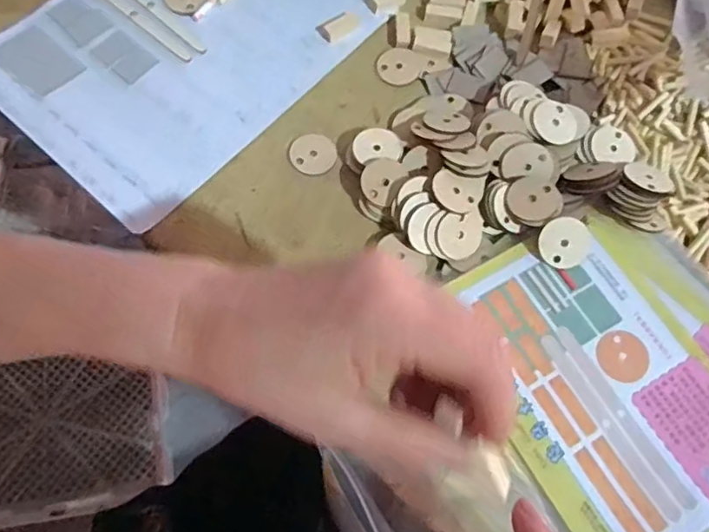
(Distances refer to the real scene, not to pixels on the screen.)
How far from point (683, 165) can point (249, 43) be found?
0.34m

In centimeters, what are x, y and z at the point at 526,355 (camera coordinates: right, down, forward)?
(10.8, 5.6, 36.9)

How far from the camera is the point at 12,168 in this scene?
0.93 m

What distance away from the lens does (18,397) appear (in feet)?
3.41

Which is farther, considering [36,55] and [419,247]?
[36,55]

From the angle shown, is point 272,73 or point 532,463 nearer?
point 532,463

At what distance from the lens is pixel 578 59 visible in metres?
0.46

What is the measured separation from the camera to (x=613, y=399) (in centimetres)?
36.2

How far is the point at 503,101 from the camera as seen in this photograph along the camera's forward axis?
0.42m

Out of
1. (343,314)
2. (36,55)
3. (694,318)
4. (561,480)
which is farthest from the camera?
(36,55)

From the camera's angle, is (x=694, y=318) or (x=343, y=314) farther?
(x=694, y=318)

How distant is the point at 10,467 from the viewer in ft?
3.32

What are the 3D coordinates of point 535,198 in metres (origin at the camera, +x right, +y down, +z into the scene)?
(0.122, -0.046, 0.397)

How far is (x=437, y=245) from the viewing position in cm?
39.2

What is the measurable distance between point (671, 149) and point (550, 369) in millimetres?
197

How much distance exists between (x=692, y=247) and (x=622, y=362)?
11.1 cm

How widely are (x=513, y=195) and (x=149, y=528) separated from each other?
1.218ft

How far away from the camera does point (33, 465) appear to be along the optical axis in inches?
39.87

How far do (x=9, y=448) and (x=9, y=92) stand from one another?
2.714ft

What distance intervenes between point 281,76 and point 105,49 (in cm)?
13.7

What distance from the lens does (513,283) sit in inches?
15.28

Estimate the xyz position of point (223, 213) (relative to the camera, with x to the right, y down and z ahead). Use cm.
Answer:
(-9.2, -3.7, 40.7)

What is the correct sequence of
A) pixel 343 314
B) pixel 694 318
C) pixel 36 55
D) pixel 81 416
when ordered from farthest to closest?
1. pixel 81 416
2. pixel 36 55
3. pixel 694 318
4. pixel 343 314
